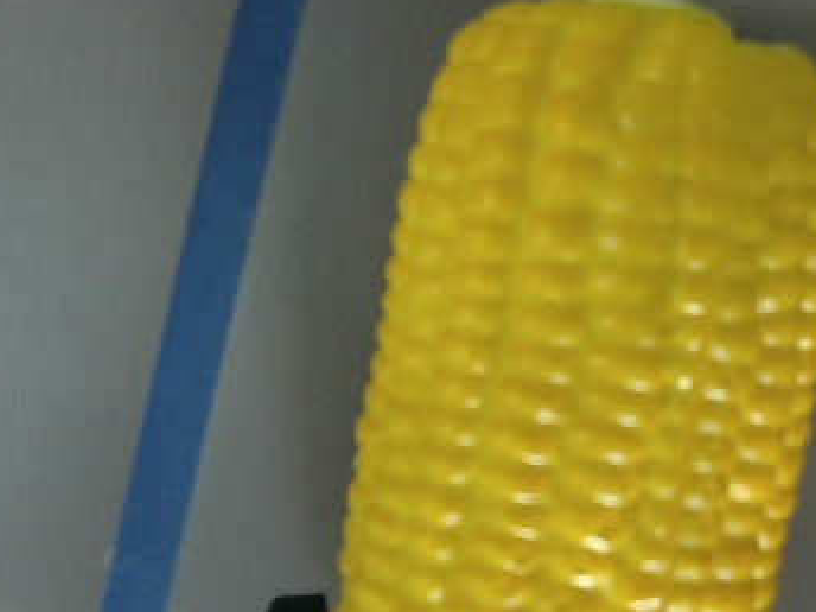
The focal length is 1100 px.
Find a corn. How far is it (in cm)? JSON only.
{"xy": [584, 428], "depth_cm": 11.6}
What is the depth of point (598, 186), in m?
0.118
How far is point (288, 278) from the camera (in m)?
0.162
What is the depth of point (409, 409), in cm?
12.4
